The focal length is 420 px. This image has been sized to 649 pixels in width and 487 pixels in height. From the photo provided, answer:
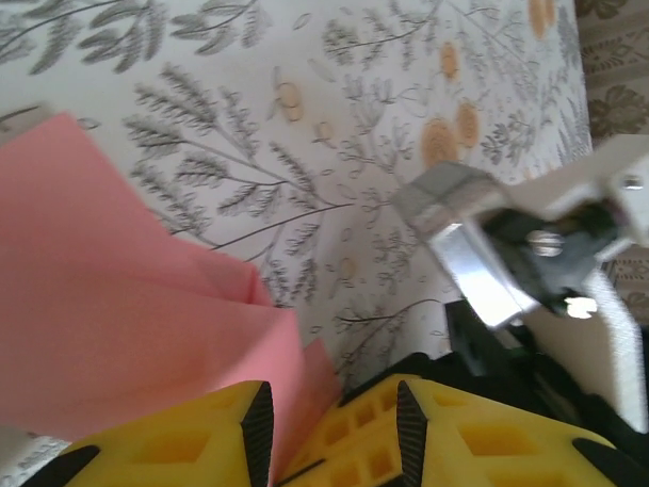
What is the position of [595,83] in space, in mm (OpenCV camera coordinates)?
(312, -184, 472)

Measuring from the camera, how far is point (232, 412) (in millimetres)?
73

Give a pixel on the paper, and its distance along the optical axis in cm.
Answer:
[111,309], 10.3 cm

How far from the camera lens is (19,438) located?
0.091m

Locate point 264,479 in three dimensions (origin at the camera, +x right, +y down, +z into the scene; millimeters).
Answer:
(-13, 49, 86)

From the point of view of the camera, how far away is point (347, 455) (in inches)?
5.17

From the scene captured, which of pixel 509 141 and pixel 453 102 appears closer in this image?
pixel 453 102

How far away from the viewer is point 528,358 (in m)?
0.133

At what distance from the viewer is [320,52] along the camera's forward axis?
160 mm

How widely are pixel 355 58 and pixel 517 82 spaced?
0.631 feet

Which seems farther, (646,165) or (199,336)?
(199,336)

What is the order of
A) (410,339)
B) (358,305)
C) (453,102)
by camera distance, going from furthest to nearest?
(453,102) > (410,339) > (358,305)

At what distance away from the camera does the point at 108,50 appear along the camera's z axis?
0.345ft

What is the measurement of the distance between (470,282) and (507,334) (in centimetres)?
5.5

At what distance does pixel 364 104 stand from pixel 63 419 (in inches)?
6.00

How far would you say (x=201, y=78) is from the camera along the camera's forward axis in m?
0.124

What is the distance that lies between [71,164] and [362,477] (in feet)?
0.380

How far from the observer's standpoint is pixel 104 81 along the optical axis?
10.5 centimetres
